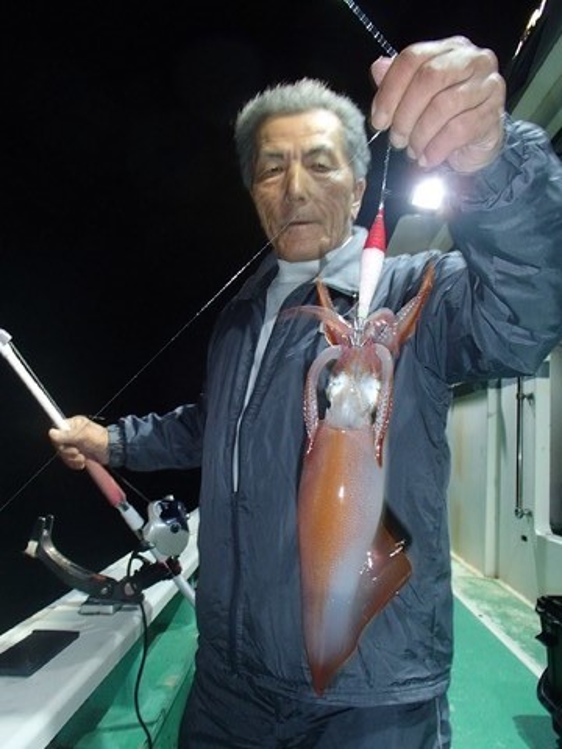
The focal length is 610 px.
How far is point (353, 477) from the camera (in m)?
0.432
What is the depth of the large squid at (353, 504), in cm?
47.5
